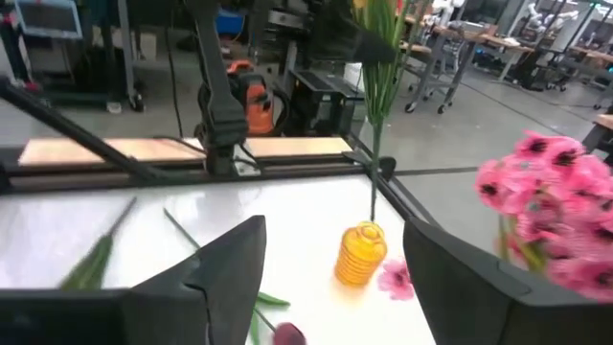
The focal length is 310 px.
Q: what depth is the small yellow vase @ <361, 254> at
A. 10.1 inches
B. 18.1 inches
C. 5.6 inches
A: B
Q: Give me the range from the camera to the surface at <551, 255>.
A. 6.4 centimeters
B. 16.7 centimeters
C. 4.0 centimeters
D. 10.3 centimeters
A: B
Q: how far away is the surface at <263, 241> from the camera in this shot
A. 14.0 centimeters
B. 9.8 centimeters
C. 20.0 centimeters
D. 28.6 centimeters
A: B
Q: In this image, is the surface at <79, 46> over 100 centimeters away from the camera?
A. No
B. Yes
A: B
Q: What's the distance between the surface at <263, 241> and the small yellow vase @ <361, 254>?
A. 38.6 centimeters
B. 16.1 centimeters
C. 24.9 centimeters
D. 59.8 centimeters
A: A
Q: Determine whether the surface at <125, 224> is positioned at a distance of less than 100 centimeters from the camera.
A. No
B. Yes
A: B
